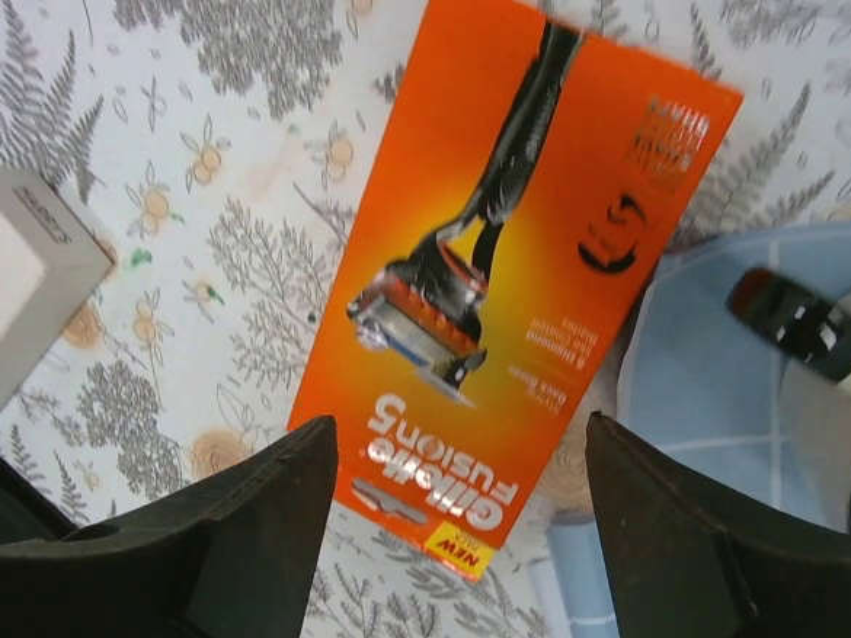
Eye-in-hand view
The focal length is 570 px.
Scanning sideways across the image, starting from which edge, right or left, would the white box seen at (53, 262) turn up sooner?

left

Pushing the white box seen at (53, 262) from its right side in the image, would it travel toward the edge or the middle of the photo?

the edge

